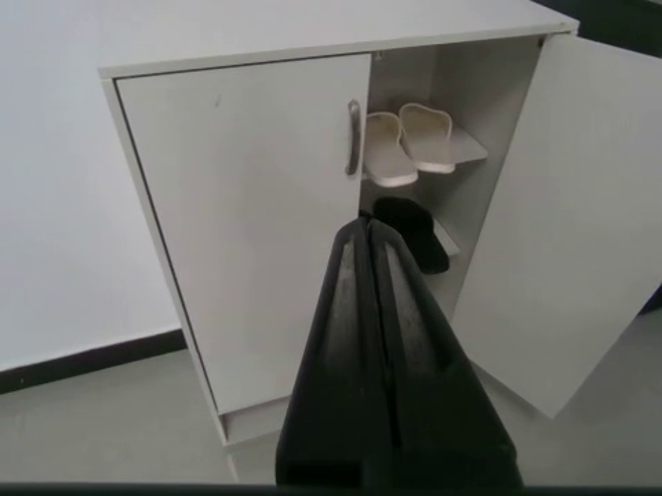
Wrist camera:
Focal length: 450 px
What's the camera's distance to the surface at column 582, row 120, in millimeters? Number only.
502
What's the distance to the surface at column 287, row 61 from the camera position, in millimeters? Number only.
395
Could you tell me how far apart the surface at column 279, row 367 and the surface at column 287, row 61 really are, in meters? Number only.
0.470
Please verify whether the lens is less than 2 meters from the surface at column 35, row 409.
yes
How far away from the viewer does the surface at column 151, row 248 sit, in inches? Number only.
31.4
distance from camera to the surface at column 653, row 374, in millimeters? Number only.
1012
